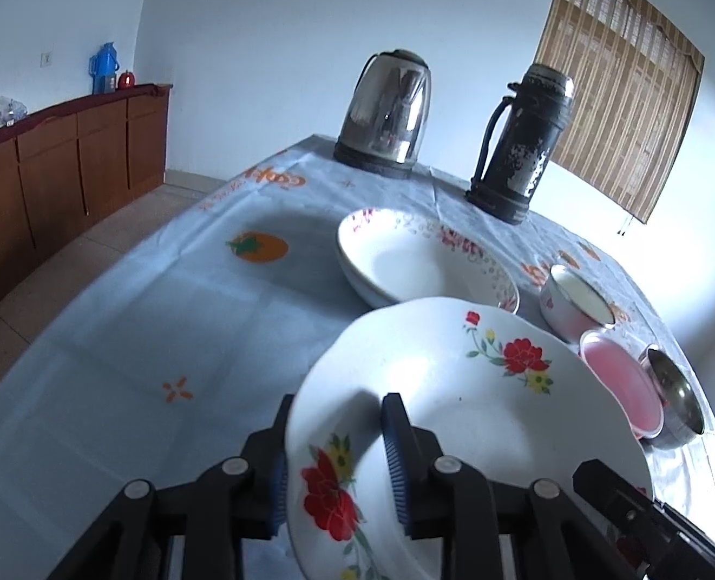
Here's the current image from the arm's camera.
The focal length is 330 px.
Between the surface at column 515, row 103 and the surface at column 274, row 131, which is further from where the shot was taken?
surface at column 274, row 131
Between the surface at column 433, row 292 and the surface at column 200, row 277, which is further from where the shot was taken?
surface at column 433, row 292
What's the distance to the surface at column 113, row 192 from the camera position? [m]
1.61
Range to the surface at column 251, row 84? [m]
1.68
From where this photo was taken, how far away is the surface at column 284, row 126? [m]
1.81
